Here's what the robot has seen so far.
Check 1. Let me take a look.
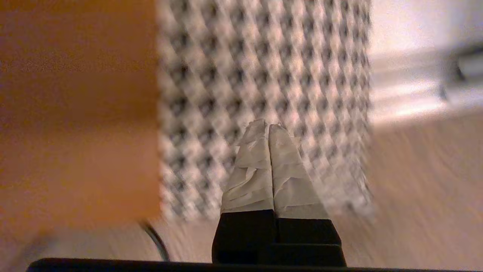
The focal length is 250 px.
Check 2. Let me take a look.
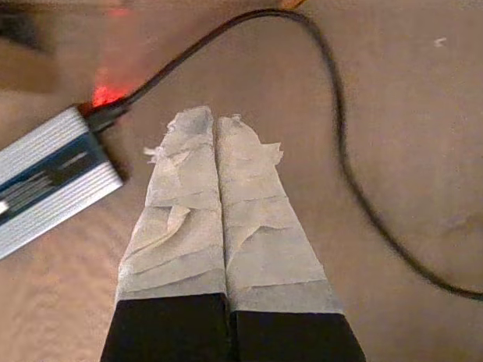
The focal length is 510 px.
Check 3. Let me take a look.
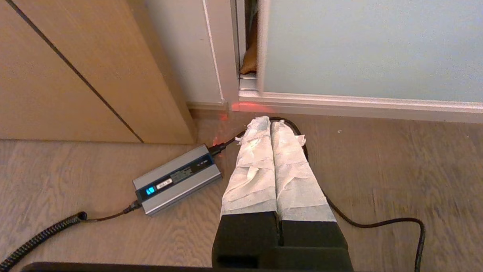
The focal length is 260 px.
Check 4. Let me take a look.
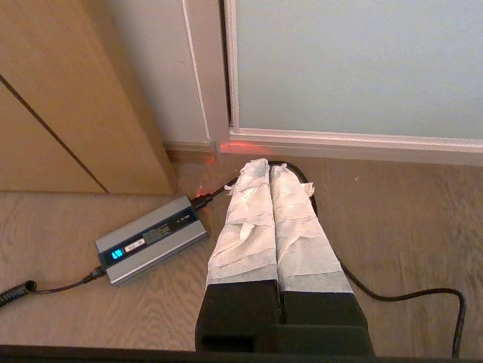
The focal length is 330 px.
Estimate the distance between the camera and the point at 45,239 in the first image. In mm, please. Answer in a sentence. It's 330 millimeters away.
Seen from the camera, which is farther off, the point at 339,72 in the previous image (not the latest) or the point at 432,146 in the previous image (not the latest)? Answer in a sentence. It's the point at 432,146 in the previous image (not the latest).
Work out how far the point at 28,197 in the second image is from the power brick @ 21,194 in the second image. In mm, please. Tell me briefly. Around 9 millimeters.
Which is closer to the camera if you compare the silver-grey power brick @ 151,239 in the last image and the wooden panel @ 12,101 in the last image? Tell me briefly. Looks like the wooden panel.
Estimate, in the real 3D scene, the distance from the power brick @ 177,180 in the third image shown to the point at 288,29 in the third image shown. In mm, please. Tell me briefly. Somewhere around 468 millimeters.
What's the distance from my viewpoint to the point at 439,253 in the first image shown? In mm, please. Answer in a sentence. It's 574 millimeters away.
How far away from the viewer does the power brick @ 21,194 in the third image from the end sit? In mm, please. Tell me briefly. Approximately 536 millimeters.
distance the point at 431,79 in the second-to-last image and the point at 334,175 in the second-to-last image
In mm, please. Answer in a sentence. My estimate is 353 millimeters.
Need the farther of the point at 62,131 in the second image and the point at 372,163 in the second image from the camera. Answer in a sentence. The point at 372,163 in the second image is further.
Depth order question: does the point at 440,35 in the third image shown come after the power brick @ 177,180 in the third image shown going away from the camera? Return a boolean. False
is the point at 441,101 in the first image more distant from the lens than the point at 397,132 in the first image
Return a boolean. False
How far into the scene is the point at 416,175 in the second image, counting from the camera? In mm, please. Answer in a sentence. I'd say 629 millimeters.
